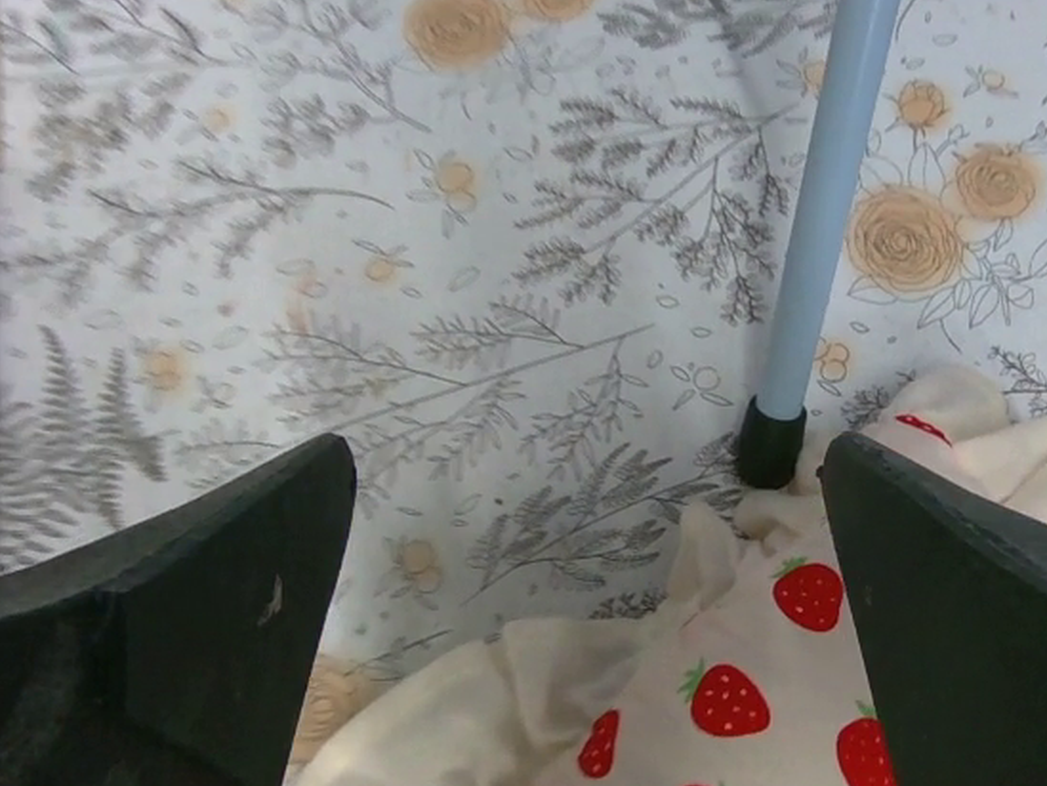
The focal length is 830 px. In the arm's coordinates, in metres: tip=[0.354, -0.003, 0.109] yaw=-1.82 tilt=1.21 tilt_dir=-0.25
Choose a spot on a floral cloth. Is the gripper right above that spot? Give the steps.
Floral cloth: pixel (378, 208)
Spot straight below the gripper: (598, 529)
Gap right in the picture: about -0.077 m
Gap up in the picture: about 0.111 m
Picture right, in the arm's axes = (cos(yaw), sin(yaw)) = (cos(-1.82), sin(-1.82)) = (-0.247, -0.969)
Picture up, in the arm's axes = (-sin(yaw), cos(yaw)) = (0.969, -0.247)
Move = gap right * picture right + gap up * picture up = -0.077 * (-0.247, -0.969) + 0.111 * (0.969, -0.247) = (0.127, 0.047) m
Goal = tip + move = (0.354, -0.003) + (0.127, 0.047) = (0.481, 0.044) m
Distance to move = sqrt(0.127^2 + 0.047^2) = 0.135 m
Lined up (within 0.02 m)? 0.135 >= 0.02, so no
